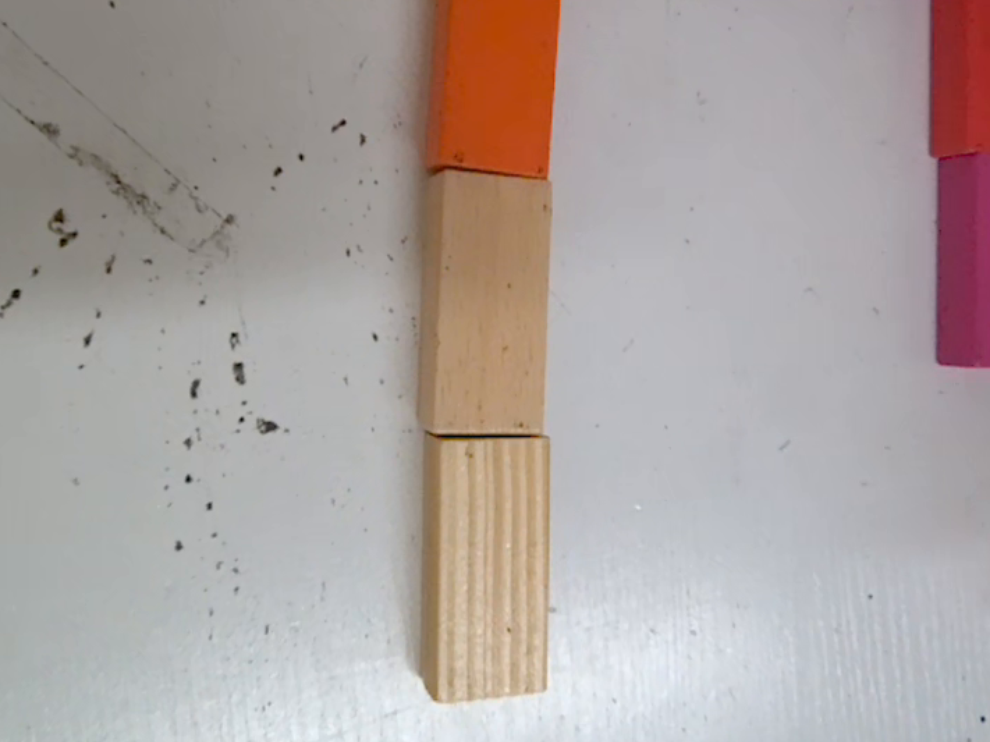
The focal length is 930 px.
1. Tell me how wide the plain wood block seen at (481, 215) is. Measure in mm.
31 millimeters
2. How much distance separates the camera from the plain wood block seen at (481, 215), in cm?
22.5 centimeters
